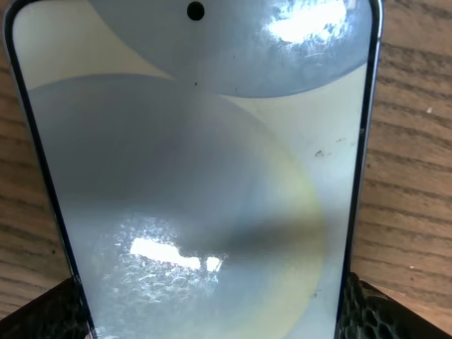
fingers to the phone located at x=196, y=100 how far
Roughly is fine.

About 57mm.

